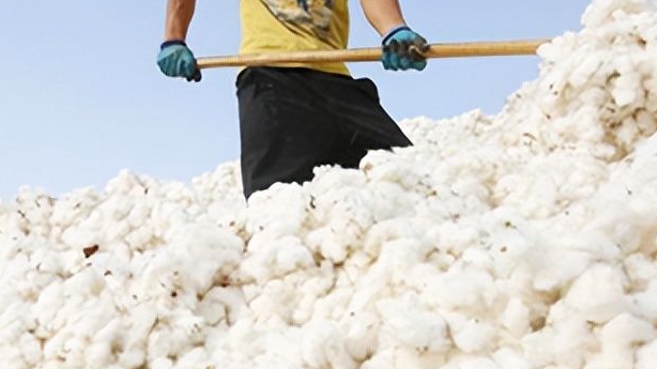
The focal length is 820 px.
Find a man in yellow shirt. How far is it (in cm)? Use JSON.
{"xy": [301, 8], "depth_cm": 208.3}
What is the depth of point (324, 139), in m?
1.89
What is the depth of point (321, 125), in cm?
190.5
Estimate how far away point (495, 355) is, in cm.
102.6
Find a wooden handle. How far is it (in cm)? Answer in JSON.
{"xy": [377, 52], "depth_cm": 198.5}
